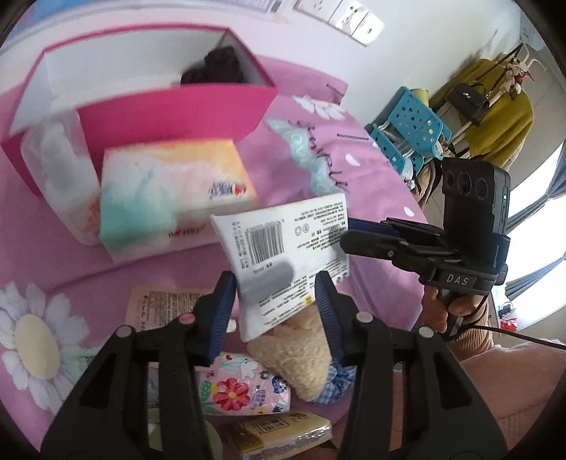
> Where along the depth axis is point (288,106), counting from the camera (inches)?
13.9 inches.
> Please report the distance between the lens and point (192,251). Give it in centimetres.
It's 17.6 centimetres away.
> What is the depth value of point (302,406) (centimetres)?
Depth: 14.5 centimetres.
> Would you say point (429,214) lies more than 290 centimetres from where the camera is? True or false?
False
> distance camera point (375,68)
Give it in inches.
Depth: 17.4 inches.
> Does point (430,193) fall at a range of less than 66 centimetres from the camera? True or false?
False
